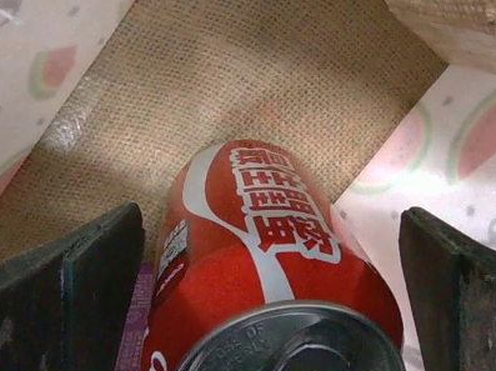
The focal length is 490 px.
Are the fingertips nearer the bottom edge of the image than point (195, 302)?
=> No.
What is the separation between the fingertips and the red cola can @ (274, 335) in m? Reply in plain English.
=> Distance from the fingertips to the red cola can @ (274, 335): 0.054 metres.
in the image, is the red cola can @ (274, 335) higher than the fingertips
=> No.
